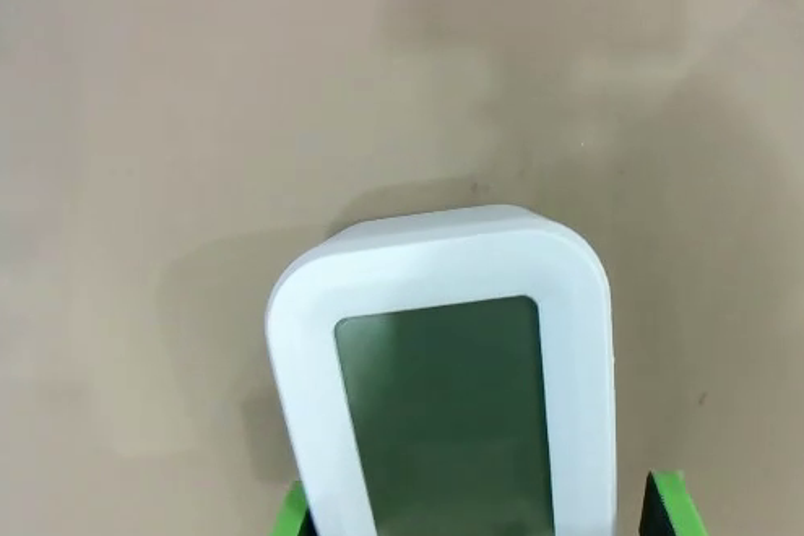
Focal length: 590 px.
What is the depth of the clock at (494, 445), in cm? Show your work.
Actual size ≈ 6.9 cm
Endpoints: (294, 451), (614, 442)
Size in the image = √((614 - 294)² + (451 - 442)²) = 320 px
Depth = focal length × actual size / size in the image = 590 × 6.9 / 320 = 12.7 cm
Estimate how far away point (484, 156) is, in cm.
14.8
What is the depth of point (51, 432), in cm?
16.7
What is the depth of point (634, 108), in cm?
14.5
